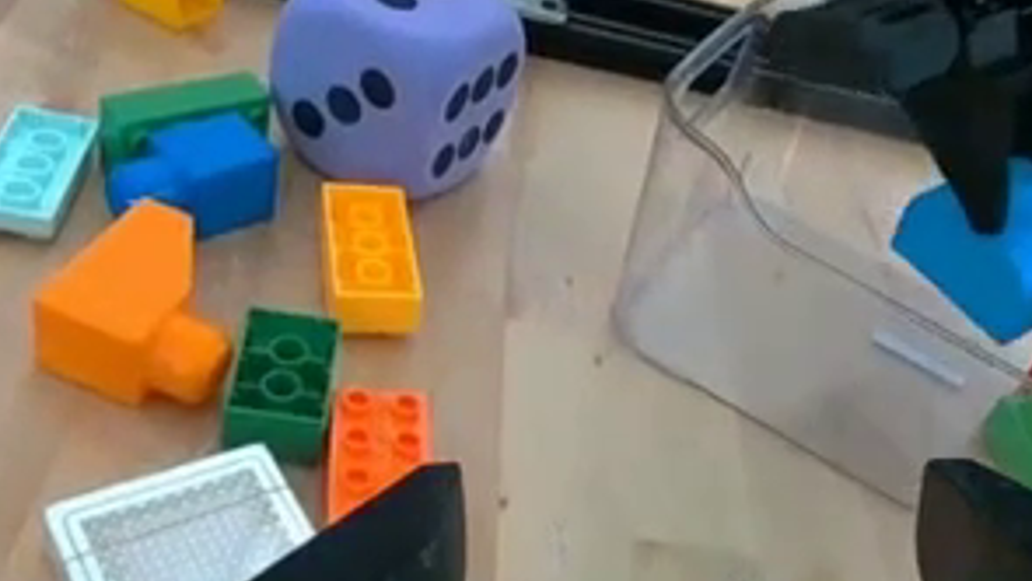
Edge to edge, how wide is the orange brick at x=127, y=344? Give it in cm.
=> Probably around 4.9 cm.
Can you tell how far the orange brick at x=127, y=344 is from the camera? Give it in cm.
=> The orange brick at x=127, y=344 sits about 34.9 cm away.
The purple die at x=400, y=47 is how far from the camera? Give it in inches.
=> The depth is 17.1 in.
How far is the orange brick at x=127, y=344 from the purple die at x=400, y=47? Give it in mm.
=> Close to 157 mm.
